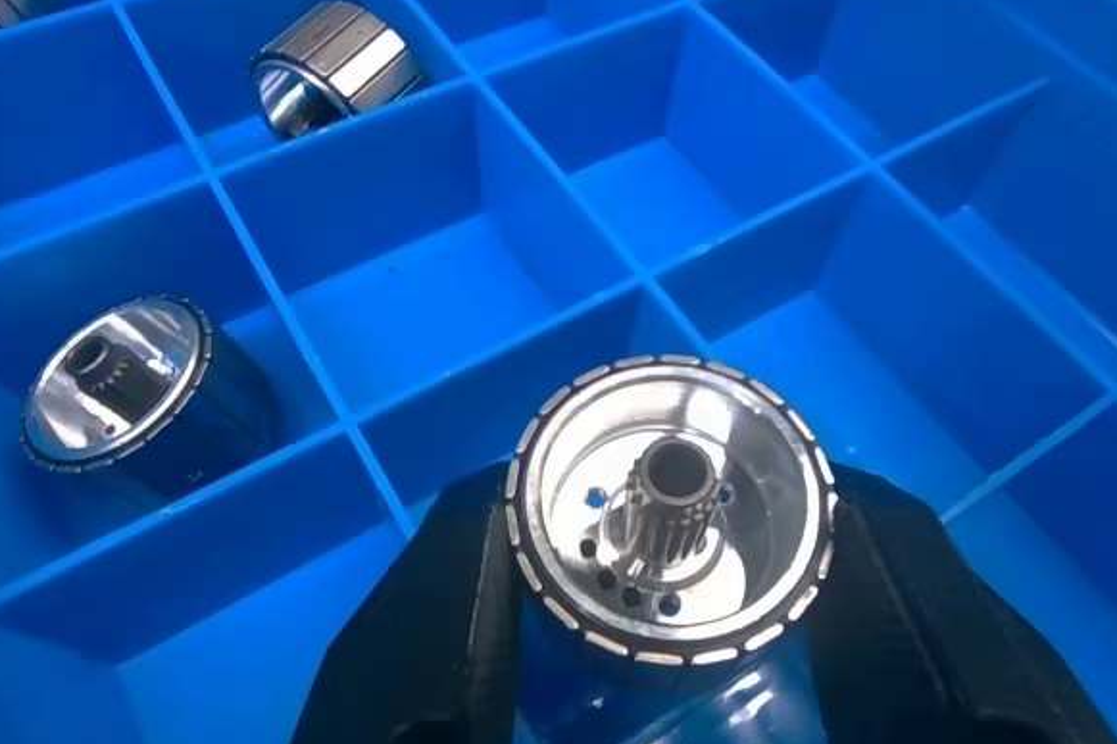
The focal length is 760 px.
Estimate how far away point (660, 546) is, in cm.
8.7
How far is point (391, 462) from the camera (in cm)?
11.7
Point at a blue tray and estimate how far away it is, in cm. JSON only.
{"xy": [877, 181], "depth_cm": 13.4}
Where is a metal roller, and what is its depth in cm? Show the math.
Location: (339, 62)
Edges: (257, 89), (398, 36)
Size in the image = √((398 − 257)² + (89 − 36)²) = 151 px
Physical size ≈ 3.2 cm
Distance = focal length × physical size ÷ size in the image = 760 × 3.2 ÷ 151 = 16.1 cm
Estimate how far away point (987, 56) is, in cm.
15.6
